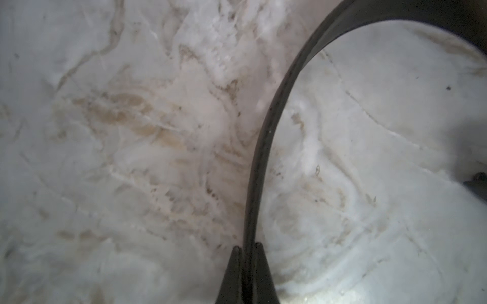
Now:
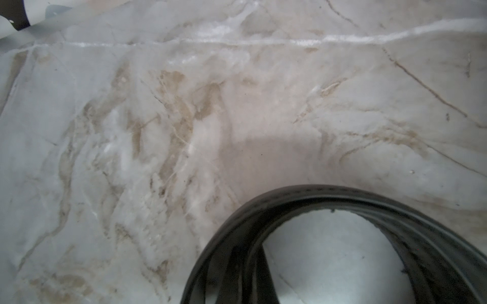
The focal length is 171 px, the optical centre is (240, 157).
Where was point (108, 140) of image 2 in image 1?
out of view
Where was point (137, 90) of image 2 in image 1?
out of view
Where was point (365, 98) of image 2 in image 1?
out of view
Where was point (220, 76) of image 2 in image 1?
out of view
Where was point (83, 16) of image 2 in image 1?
out of view
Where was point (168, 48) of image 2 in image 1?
out of view
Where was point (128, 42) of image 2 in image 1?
out of view
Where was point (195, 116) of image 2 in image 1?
out of view
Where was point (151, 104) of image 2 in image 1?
out of view
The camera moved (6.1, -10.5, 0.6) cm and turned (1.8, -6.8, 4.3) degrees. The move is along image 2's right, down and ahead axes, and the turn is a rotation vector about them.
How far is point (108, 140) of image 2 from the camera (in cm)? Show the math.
Match in image 1: out of view, so can't triangulate
Depth ≈ 11.1 cm
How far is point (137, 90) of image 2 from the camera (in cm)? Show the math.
Match in image 1: out of view, so can't triangulate
Depth ≈ 11.3 cm
